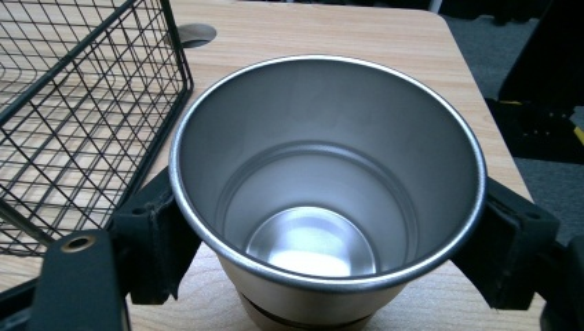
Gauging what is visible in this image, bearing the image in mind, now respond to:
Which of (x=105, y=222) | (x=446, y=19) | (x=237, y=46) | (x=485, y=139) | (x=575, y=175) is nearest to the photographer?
(x=105, y=222)

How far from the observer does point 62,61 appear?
0.111 meters

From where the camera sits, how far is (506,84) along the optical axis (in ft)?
3.365

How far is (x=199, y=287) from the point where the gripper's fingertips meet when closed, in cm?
7.3

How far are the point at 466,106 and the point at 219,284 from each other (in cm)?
20.4

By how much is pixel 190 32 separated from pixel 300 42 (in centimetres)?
10.8

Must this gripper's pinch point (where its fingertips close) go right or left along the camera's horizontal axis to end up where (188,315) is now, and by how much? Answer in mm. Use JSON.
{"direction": "left", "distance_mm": 53}

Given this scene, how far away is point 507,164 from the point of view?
0.180 m

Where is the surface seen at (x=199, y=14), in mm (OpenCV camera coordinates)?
(-97, -159, 314)

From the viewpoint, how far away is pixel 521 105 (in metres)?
1.068

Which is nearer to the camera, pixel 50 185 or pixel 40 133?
pixel 50 185

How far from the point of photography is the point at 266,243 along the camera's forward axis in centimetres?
11.5

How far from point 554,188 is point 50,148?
1.204m

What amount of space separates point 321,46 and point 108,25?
18.3cm

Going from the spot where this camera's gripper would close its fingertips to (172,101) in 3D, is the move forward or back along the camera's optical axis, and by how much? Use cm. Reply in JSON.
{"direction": "forward", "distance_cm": 10.7}

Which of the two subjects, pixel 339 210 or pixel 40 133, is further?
pixel 40 133

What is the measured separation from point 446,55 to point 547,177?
963 mm

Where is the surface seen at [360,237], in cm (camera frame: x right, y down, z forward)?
(2.6, 2.8, 11.5)

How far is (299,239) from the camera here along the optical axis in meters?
0.116

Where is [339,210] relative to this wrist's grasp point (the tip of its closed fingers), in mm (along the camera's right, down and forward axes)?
(10, 12, 8)

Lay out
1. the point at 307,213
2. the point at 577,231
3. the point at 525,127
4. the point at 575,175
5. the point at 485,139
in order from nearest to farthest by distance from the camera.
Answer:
1. the point at 307,213
2. the point at 485,139
3. the point at 577,231
4. the point at 575,175
5. the point at 525,127

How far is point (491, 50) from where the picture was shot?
1.504m

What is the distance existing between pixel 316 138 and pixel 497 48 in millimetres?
1847

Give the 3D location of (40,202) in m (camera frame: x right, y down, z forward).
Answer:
(-0.134, 0.020, 0.158)

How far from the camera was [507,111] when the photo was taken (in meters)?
1.059

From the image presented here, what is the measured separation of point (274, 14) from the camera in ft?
1.030
